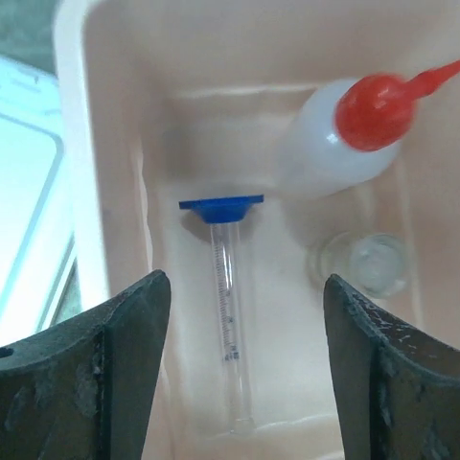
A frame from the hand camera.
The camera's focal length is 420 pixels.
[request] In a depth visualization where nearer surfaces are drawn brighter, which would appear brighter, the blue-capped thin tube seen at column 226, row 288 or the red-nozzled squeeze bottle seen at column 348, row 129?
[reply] the red-nozzled squeeze bottle
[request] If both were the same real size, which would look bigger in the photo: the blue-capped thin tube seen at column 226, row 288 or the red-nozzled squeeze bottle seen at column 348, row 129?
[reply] the red-nozzled squeeze bottle
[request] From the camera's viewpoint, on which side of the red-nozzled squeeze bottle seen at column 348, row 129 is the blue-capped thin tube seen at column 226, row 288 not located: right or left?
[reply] right
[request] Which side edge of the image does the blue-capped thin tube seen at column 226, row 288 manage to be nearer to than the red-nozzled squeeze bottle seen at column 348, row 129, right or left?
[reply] left
